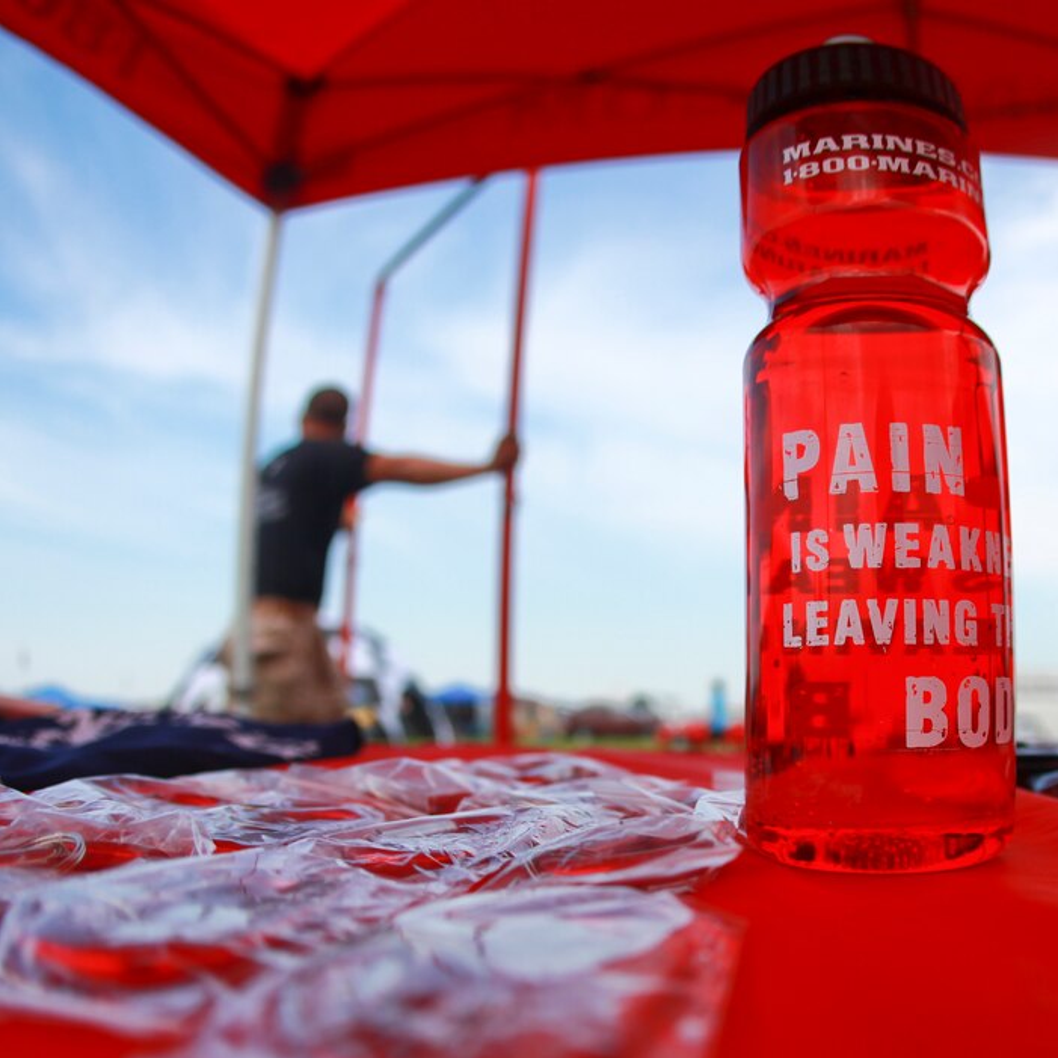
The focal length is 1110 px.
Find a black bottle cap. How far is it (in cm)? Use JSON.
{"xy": [851, 80], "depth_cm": 34.7}
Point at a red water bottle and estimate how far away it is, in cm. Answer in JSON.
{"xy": [873, 473], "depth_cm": 33.0}
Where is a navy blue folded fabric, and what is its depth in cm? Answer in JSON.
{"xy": [29, 749], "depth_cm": 58.2}
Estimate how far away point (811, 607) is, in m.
0.333
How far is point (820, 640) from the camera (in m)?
0.331
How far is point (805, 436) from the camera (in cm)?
34.1
